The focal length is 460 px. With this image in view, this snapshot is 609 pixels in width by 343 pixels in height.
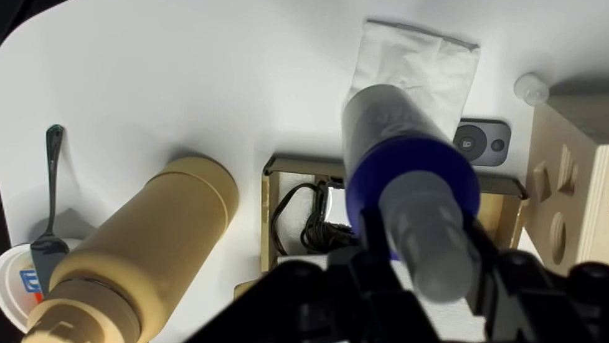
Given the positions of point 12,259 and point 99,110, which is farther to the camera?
point 12,259

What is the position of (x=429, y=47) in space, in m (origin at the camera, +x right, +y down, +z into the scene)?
(0.117, -0.115, 0.423)

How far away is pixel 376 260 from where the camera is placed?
12.4 centimetres

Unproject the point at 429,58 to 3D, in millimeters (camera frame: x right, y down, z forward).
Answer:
(118, -106, 427)

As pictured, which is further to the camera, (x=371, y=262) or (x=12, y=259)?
(x=12, y=259)

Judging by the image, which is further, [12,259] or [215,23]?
[12,259]

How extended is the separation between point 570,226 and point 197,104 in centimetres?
36.7

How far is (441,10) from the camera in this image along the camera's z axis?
417 millimetres

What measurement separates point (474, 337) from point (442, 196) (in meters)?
0.38

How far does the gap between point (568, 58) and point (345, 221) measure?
0.856 feet

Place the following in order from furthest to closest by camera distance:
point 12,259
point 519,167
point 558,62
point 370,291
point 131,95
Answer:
point 12,259
point 131,95
point 519,167
point 558,62
point 370,291

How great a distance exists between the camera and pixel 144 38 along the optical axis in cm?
46.9

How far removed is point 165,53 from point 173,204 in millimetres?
161

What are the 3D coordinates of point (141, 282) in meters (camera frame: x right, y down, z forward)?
(-0.115, 0.079, 0.327)

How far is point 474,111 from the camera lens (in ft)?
1.47

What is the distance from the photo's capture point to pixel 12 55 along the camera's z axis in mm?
497

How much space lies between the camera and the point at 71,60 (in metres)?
0.49

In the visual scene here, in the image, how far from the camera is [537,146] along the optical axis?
42.7cm

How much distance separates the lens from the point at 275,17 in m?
0.44

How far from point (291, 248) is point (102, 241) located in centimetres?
21.9

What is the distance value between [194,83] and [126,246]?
0.20 m

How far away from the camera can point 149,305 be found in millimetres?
328

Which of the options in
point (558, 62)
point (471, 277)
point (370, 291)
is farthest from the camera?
point (558, 62)
